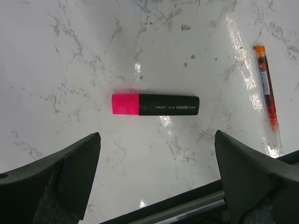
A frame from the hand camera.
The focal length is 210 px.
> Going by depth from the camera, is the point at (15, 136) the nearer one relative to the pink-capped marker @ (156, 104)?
No
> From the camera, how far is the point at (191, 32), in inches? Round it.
9 inches
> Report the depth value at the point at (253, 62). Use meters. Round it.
0.24 meters
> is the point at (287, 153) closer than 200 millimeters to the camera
No
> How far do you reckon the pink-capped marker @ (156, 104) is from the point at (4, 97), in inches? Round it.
8 inches
